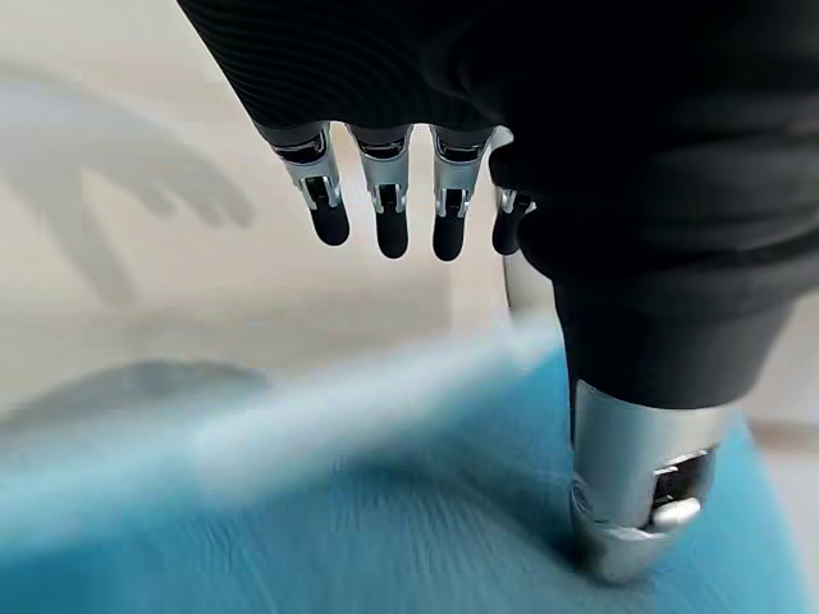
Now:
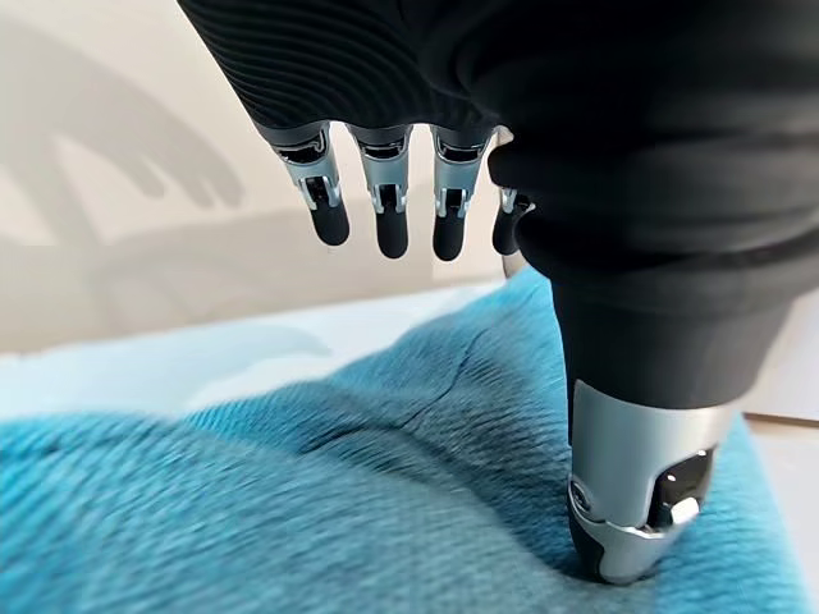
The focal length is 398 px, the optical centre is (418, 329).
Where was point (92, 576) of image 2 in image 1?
out of view
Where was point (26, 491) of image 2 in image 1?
out of view
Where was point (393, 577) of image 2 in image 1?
out of view
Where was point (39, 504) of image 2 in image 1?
out of view
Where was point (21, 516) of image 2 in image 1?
out of view
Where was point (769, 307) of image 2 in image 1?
on the gripper
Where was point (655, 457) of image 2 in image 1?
on the gripper
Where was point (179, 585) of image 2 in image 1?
out of view
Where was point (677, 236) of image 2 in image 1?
on the gripper
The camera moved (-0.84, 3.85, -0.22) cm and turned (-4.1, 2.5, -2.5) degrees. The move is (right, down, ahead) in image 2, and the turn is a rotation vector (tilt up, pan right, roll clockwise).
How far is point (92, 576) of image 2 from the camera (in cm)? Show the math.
Same point in image 1: out of view, so can't triangulate
Estimated depth ≈ 8.3 cm
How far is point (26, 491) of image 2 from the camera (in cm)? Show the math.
Same point in image 1: out of view, so can't triangulate
Estimated depth ≈ 9.0 cm
